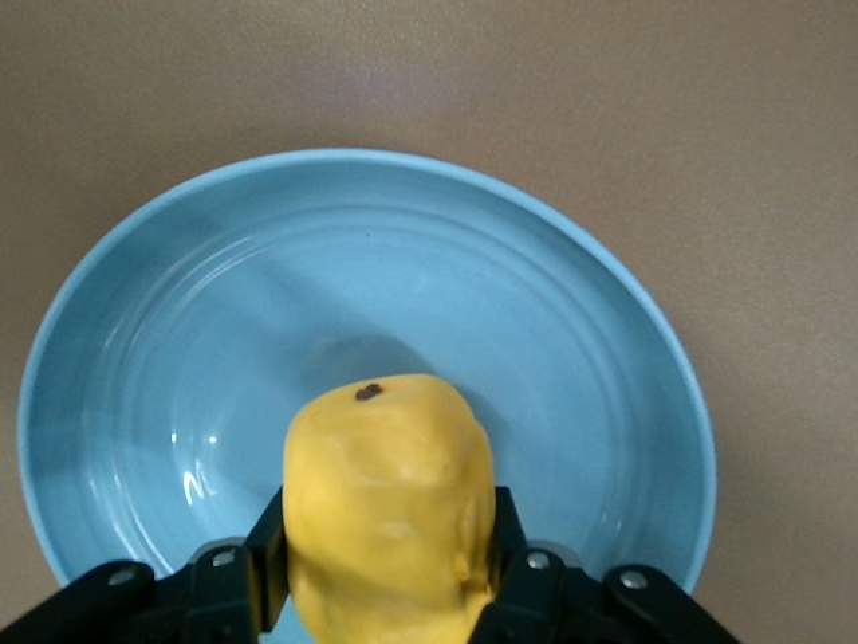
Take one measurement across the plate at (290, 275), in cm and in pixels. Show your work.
Physical size ≈ 17.7 cm
Edge pixels: (28, 364), (692, 371)
Apparent size = √((692 - 28)² + (371 - 364)²) = 664 px
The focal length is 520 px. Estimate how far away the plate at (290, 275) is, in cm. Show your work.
Depth = focal length · physical size / apparent size = 520 · 17.7 / 664 = 13.9 cm
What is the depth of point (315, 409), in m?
0.127
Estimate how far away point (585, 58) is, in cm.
13.7
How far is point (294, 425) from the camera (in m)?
0.128
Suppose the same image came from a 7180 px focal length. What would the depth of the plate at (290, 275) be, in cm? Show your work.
Depth = focal length · physical size / apparent size = 7180 · 17.7 / 664 = 191.4 cm
